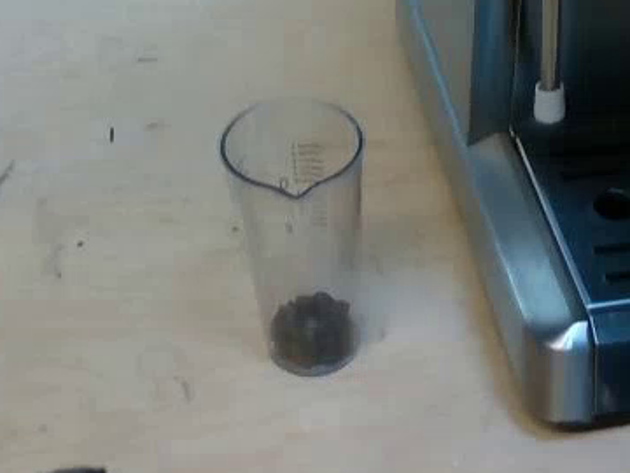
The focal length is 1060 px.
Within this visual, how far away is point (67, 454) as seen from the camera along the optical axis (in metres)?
0.433

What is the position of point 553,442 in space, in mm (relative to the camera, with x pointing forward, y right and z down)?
(420, 97, 83)

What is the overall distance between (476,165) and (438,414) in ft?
0.367

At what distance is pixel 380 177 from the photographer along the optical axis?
0.542 m

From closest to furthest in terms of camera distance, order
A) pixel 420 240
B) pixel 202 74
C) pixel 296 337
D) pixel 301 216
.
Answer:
pixel 301 216 < pixel 296 337 < pixel 420 240 < pixel 202 74

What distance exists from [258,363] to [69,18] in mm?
297

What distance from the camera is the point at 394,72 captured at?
0.608 m

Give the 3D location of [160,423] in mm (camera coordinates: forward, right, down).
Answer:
(441, -63, 77)

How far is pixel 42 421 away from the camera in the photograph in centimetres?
44.5

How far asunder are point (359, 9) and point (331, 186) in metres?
0.307

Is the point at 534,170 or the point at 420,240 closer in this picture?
the point at 534,170

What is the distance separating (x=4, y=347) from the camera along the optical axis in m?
0.475

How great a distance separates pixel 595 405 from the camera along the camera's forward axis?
404 mm

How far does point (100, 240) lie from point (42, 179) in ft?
0.187

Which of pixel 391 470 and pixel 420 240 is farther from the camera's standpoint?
pixel 420 240

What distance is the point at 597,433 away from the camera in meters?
0.422

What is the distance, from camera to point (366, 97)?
0.591 m
